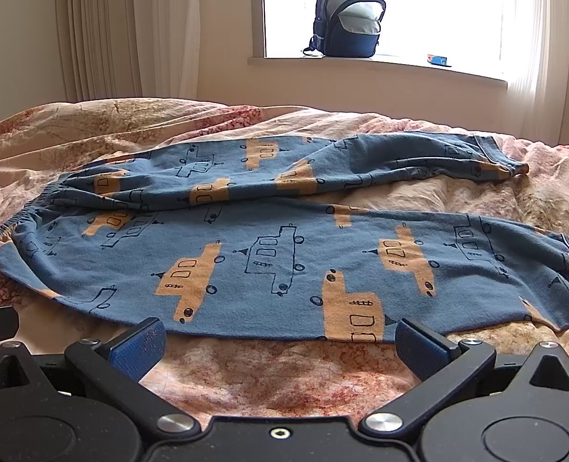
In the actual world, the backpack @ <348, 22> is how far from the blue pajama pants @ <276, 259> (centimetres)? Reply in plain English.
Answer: The real-world distance between the backpack @ <348, 22> and the blue pajama pants @ <276, 259> is approximately 171.6 cm.
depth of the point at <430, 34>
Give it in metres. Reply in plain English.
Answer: The depth of the point at <430, 34> is 1.934 m.
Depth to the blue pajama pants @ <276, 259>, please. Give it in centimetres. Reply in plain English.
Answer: Along the camera's viewing axis, the blue pajama pants @ <276, 259> is 28.9 cm out.
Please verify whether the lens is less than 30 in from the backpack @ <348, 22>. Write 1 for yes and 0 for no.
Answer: 0
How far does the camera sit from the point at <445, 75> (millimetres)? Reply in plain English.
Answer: Seen from the camera, the point at <445, 75> lies at a depth of 1492 mm.
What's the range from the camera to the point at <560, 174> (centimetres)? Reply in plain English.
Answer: The camera is separated from the point at <560, 174> by 40.4 cm.
